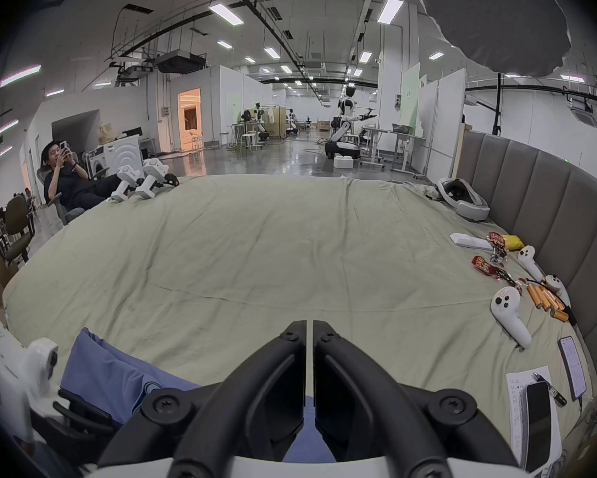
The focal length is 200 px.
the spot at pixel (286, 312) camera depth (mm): 292
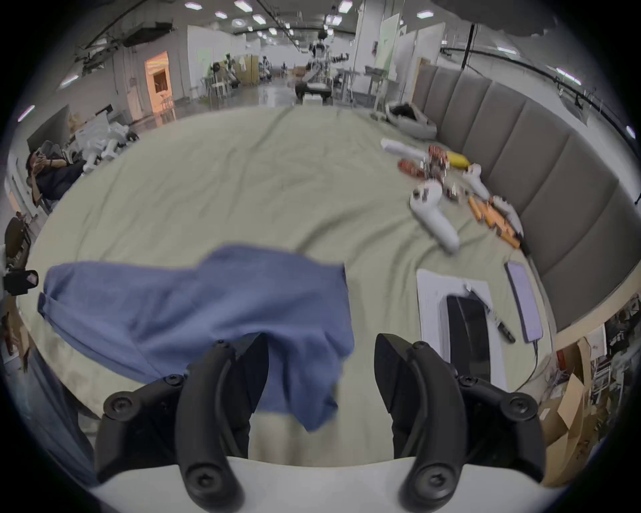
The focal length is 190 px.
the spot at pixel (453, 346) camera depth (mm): 167
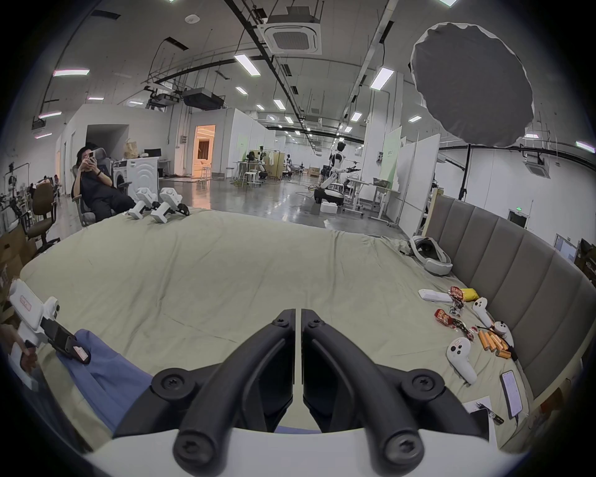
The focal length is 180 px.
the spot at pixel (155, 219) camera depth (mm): 732
